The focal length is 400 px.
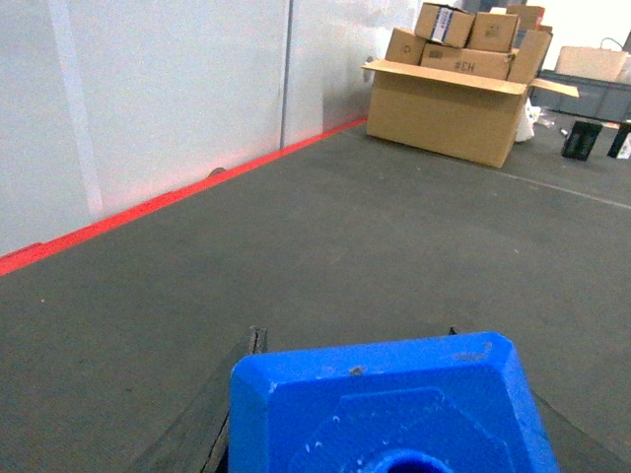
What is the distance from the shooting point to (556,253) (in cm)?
78.1

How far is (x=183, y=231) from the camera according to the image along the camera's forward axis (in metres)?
0.69

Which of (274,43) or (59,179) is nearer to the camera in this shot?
(59,179)

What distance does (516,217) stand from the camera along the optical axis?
92.1cm

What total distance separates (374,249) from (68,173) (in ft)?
1.72

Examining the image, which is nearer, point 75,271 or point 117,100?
point 75,271

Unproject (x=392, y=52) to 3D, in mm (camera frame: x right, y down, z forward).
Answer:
(228, -647, 1294)

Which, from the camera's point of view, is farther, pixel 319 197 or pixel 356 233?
pixel 319 197

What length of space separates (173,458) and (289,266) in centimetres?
56.9

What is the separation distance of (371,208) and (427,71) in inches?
23.58

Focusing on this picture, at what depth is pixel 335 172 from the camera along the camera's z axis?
3.400ft

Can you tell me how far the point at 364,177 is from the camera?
1.03 metres

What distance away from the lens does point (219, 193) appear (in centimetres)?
84.1

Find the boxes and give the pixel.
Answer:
(455, 99)

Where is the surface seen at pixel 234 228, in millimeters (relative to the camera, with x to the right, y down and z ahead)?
(-162, -37, 717)

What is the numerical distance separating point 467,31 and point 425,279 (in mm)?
926

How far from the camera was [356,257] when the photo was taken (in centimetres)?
67.7

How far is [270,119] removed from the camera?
1.08 meters
